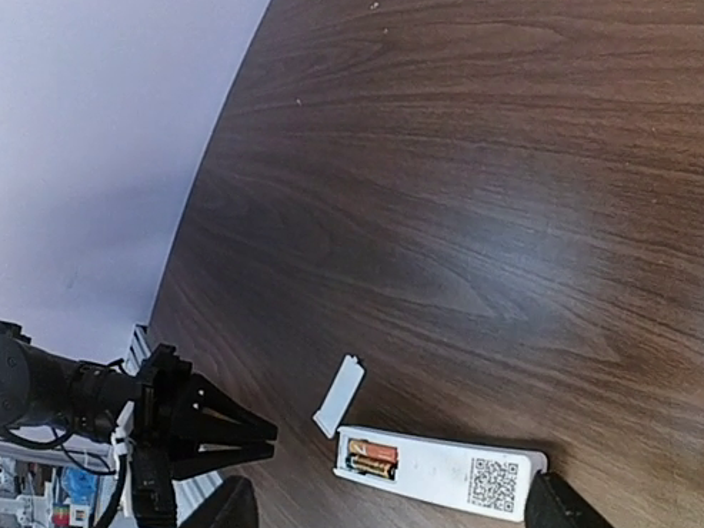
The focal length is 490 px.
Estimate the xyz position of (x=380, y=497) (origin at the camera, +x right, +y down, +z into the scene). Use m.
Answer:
(0.017, 0.158, 0.302)

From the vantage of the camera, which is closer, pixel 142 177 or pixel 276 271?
pixel 276 271

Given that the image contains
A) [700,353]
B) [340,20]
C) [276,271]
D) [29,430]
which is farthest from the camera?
[29,430]

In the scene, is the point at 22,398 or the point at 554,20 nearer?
the point at 22,398

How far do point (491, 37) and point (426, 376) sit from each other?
24.9 cm

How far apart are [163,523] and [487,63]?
0.369 m

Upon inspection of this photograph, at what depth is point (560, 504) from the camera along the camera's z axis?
0.075 m

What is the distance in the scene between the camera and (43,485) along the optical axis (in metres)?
1.220

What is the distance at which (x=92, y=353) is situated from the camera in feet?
2.567

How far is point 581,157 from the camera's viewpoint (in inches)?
9.79

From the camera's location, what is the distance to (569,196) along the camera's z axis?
251 mm

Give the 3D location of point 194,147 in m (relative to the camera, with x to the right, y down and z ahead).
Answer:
(-0.274, -0.199, 0.794)

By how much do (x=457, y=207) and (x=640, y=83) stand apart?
0.142 metres

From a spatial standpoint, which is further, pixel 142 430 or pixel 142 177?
pixel 142 177

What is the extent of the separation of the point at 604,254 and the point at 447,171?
13.4 centimetres

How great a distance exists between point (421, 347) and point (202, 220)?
1.547 feet

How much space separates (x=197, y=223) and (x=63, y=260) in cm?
26.5

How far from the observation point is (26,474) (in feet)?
3.807

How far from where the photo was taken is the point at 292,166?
50.6cm

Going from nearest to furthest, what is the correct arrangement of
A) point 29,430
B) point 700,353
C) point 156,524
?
point 700,353, point 156,524, point 29,430

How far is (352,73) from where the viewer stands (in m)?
0.464

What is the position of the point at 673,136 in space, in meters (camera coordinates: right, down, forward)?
(0.166, -0.065, 0.206)

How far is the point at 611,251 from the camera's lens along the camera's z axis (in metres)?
0.224
